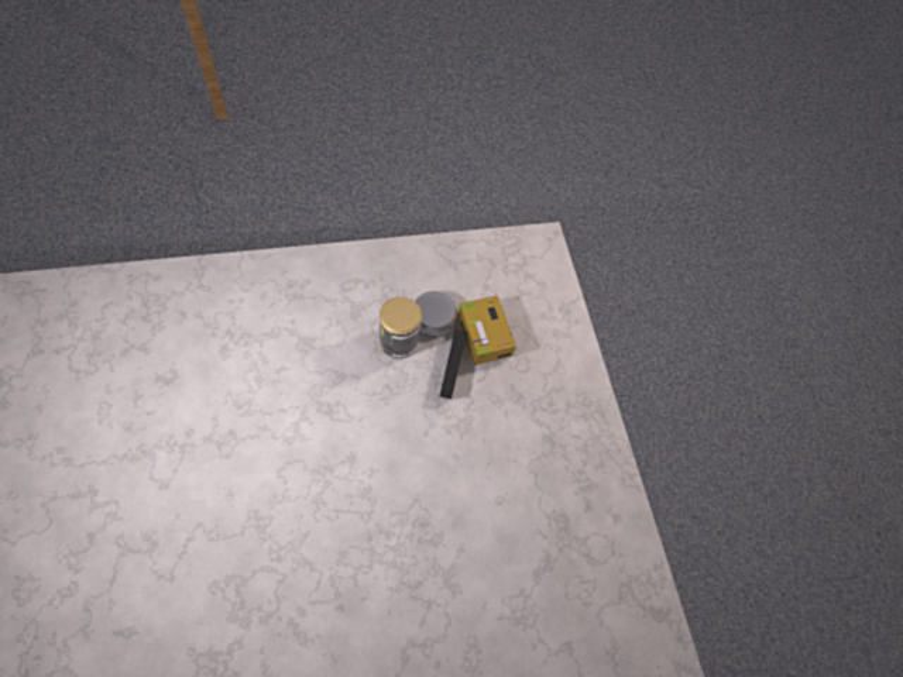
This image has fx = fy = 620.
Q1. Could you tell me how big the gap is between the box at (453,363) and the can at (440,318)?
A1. 1.3 cm

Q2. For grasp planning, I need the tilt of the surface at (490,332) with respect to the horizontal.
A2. 0 degrees

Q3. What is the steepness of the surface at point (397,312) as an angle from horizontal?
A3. 0 degrees

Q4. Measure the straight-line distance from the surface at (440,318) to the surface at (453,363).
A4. 9.6 cm

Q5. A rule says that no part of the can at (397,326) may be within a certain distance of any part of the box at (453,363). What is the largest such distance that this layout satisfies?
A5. 6.1 cm

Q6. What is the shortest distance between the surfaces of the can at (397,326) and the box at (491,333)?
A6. 8.7 cm

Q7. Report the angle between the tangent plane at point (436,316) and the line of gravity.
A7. 90 degrees

